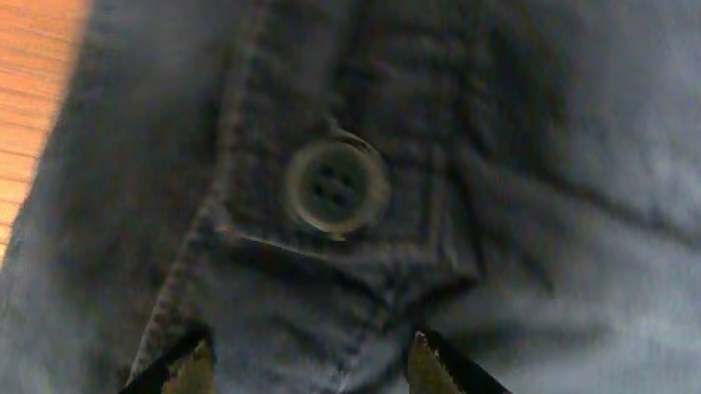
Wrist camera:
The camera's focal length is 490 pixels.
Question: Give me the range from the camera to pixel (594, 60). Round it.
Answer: Approximately 10 centimeters

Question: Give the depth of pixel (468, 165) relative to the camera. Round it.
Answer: Approximately 10 centimeters

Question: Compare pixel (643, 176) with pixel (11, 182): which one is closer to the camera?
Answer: Pixel (11, 182)

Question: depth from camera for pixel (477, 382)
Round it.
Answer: Approximately 7 centimeters

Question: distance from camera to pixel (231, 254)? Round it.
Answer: Approximately 9 centimeters

